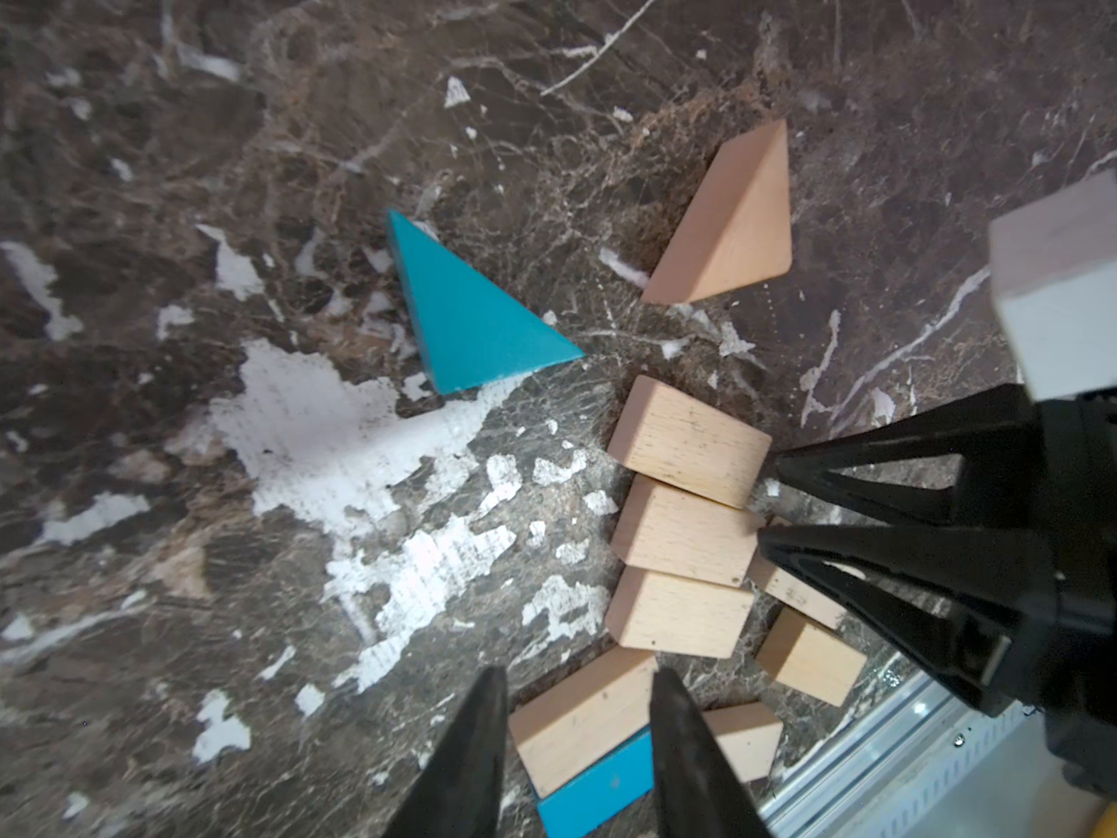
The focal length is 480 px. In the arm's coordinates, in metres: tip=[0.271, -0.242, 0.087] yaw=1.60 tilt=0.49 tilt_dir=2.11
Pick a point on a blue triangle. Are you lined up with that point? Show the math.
Blue triangle: pixel (483, 338)
Going straight down, the gripper lands at: (485, 535)
Gap right in the picture ≈ -0.005 m
Gap up in the picture ≈ 0.063 m
Picture right, in the arm's axes = (cos(yaw), sin(yaw)) = (cos(1.60), sin(1.60)) = (-0.029, 1.000)
Picture up, in the arm's axes = (-sin(yaw), cos(yaw)) = (-1.000, -0.029)
Move = gap right × picture right + gap up × picture up = -0.005 × (-0.029, 1.000) + 0.063 × (-1.000, -0.029) = (-0.063, -0.007) m
New position = tip + move = (0.271, -0.242) + (-0.063, -0.007) = (0.208, -0.249) m
Distance to move = √((-0.063)² + (-0.007)²) = 0.063 m
Lined up (within 0.02 m)? 0.063 ≥ 0.02, so no
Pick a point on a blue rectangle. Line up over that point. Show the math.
Blue rectangle: pixel (615, 782)
Going straight down, the gripper lands at: (485, 535)
Gap right in the picture ≈ 0.046 m
Gap up in the picture ≈ -0.106 m
Picture right, in the arm's axes = (cos(yaw), sin(yaw)) = (cos(1.60), sin(1.60)) = (-0.029, 1.000)
Picture up, in the arm's axes = (-sin(yaw), cos(yaw)) = (-1.000, -0.029)
Move = gap right × picture right + gap up × picture up = 0.046 × (-0.029, 1.000) + (-0.106) × (-1.000, -0.029) = (0.105, 0.049) m
New position = tip + move = (0.271, -0.242) + (0.105, 0.049) = (0.376, -0.193) m
Distance to move = √(0.105² + 0.049²) = 0.116 m
Lined up already (within 0.02 m)? 0.116 ≥ 0.02, so no
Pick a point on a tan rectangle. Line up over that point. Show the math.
Tan rectangle: pixel (591, 711)
Going straight down, the gripper lands at: (485, 535)
Gap right in the picture ≈ 0.034 m
Gap up in the picture ≈ -0.069 m
Picture right, in the arm's axes = (cos(yaw), sin(yaw)) = (cos(1.60), sin(1.60)) = (-0.029, 1.000)
Picture up, in the arm's axes = (-sin(yaw), cos(yaw)) = (-1.000, -0.029)
Move = gap right × picture right + gap up × picture up = 0.034 × (-0.029, 1.000) + (-0.069) × (-1.000, -0.029) = (0.068, 0.036) m
New position = tip + move = (0.271, -0.242) + (0.068, 0.036) = (0.339, -0.206) m
Distance to move = √(0.068² + 0.036²) = 0.077 m
Lined up already (within 0.02 m)? 0.077 ≥ 0.02, so no
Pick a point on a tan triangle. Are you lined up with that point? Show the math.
Tan triangle: pixel (729, 250)
Going straight down, the gripper lands at: (485, 535)
Gap right in the picture ≈ 0.069 m
Gap up in the picture ≈ 0.085 m
Picture right, in the arm's axes = (cos(yaw), sin(yaw)) = (cos(1.60), sin(1.60)) = (-0.029, 1.000)
Picture up, in the arm's axes = (-sin(yaw), cos(yaw)) = (-1.000, -0.029)
Move = gap right × picture right + gap up × picture up = 0.069 × (-0.029, 1.000) + 0.085 × (-1.000, -0.029) = (-0.087, 0.067) m
New position = tip + move = (0.271, -0.242) + (-0.087, 0.067) = (0.184, -0.175) m
Distance to move = √((-0.087)² + 0.067²) = 0.110 m
Lined up (within 0.02 m)? 0.110 ≥ 0.02, so no
